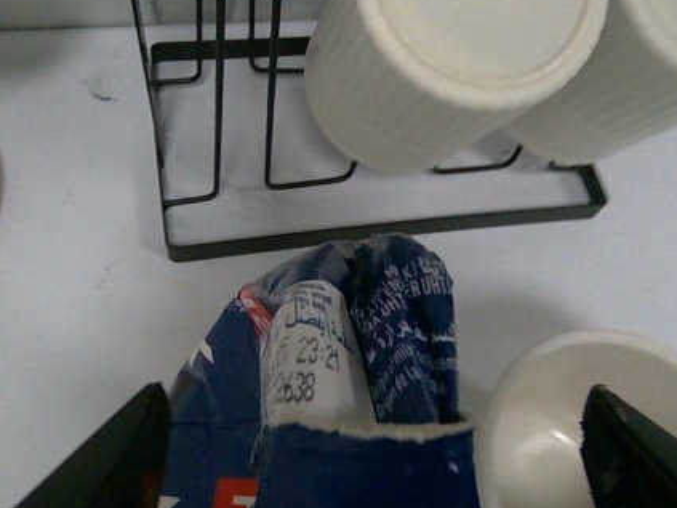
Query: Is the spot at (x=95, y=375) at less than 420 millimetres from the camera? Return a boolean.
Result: true
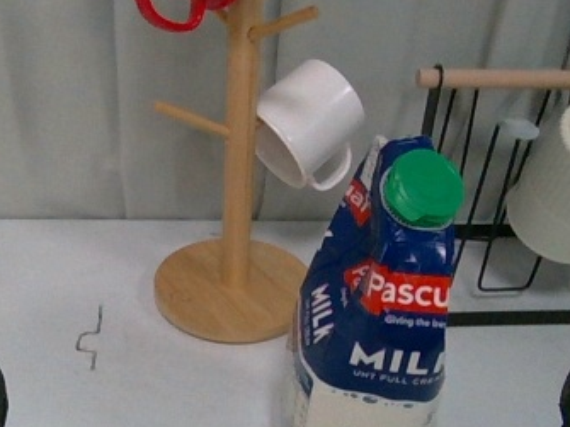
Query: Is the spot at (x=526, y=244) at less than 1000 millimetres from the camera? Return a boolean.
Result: true
